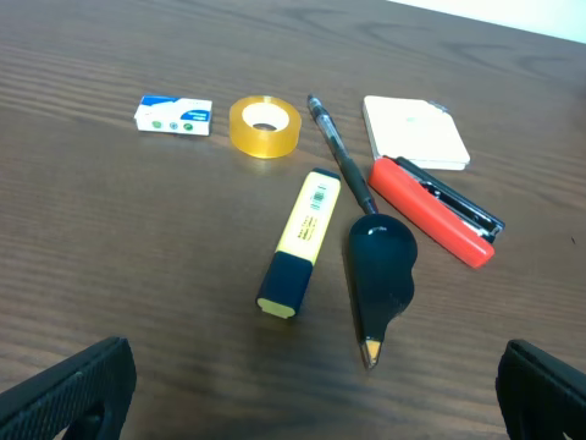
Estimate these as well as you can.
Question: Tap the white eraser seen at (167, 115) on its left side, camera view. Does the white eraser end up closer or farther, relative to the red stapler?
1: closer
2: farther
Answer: 1: closer

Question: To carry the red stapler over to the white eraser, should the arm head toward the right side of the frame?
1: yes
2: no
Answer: 2: no

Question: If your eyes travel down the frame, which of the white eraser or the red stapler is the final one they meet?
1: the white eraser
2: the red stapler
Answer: 2: the red stapler

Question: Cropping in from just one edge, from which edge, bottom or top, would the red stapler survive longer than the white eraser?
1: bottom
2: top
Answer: 2: top

